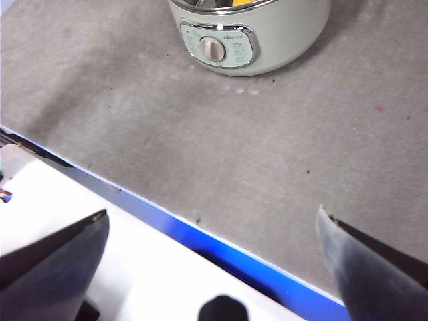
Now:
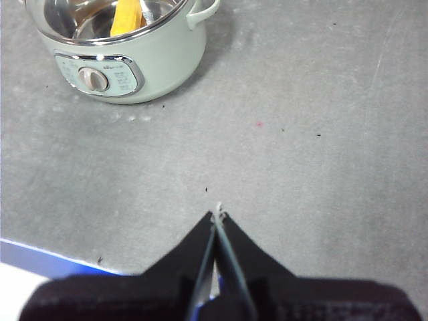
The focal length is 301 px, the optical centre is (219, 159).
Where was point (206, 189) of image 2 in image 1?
[307, 171]
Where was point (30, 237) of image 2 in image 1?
[142, 188]
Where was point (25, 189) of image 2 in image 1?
[142, 146]
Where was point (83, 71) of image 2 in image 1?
[205, 40]
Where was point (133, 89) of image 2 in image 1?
[247, 61]
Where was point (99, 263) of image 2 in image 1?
[197, 223]
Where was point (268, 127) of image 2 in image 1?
[390, 113]
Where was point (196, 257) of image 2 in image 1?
on the gripper
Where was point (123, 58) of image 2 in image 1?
[243, 28]
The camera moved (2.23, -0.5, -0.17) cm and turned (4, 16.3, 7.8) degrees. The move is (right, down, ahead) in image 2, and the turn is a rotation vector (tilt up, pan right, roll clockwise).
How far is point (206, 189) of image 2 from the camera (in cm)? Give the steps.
In image 1: (307, 171)
Lens distortion: small
Corrected for the turn = (307, 171) rotated by (-4, -16.3, -7.8) degrees = (222, 185)
Shift in x = 222 - 206 = 16 px
Pixels from centre = 222 - 219 = 3 px
Depth = (focal length * move right - pixels from centre * move ahead) / shift = (301 * 2.23 - 3 * (-0.17)) / 16 = (671.23 - (-0.51)) / 16 = 671.74 / 16 = 42.0 cm
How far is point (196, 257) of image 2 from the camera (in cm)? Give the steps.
In image 1: it moves with the camera, so can't triangulate
Estimated depth: about 8.8 cm
